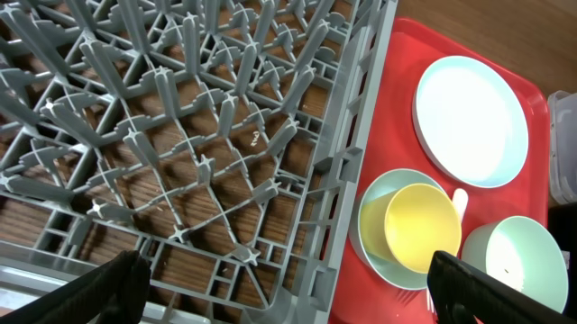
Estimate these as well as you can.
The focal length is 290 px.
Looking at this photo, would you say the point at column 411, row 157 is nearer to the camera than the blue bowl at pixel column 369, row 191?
no
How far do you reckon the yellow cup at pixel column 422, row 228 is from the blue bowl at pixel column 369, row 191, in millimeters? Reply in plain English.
The yellow cup at pixel column 422, row 228 and the blue bowl at pixel column 369, row 191 are 59 millimeters apart.
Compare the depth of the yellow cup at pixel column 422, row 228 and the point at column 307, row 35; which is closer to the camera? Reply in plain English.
Comparing how far the yellow cup at pixel column 422, row 228 and the point at column 307, row 35 are from the camera, the nearer is the yellow cup at pixel column 422, row 228.
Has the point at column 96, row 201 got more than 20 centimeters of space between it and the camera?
yes
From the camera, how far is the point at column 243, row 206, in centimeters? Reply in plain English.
The z-distance from the camera to the point at column 243, row 206 is 29 centimeters.
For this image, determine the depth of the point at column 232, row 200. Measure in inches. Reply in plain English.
From the lens, the point at column 232, row 200 is about 12 inches away.
